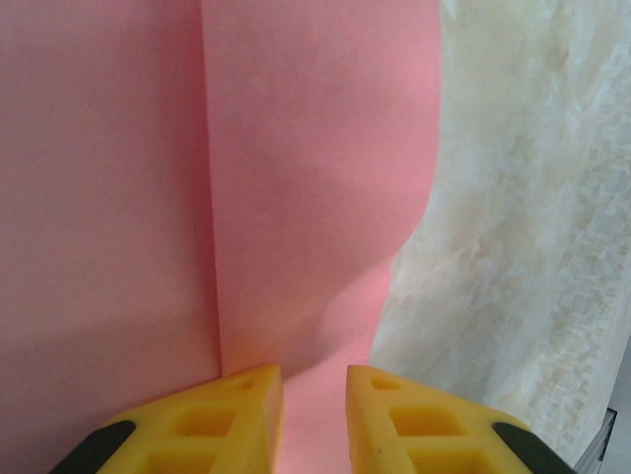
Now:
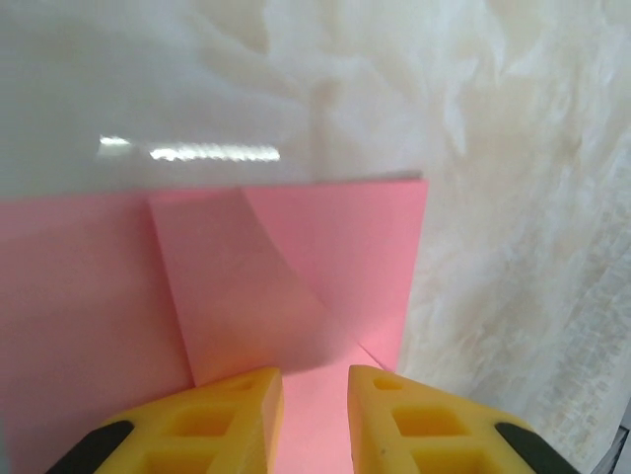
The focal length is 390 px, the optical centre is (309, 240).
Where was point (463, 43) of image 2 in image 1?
out of view
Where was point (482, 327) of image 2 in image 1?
[478, 246]
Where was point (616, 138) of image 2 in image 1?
[600, 64]
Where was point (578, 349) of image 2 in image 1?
[570, 303]
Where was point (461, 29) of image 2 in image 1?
out of view
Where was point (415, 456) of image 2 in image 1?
on the gripper
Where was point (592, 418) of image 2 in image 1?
[583, 389]
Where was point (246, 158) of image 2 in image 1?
out of view
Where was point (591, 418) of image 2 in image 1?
[582, 389]
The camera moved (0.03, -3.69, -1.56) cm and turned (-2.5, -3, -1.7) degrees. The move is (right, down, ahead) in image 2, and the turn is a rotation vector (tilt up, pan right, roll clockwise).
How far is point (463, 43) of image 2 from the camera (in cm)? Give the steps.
Match in image 1: out of view, so can't triangulate
Depth by eye ≈ 9.8 cm
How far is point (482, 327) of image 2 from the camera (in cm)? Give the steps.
Match in image 1: (478, 246)
Lens distortion: small
With the camera's turn undone = (478, 246) rotated by (2.5, 3, 1.7) degrees = (503, 234)
Shift in y = 234 - 327 = -93 px
Pixels from centre = 234 - 240 = -6 px
Depth = (focal length * move down - pixels from centre * move ahead) / shift = (390 * (-3.69) - (-6) * (-1.56)) / (-93) = (-1439.1 - 9.36) / (-93) = -1448.46 / (-93) = 15.6 cm
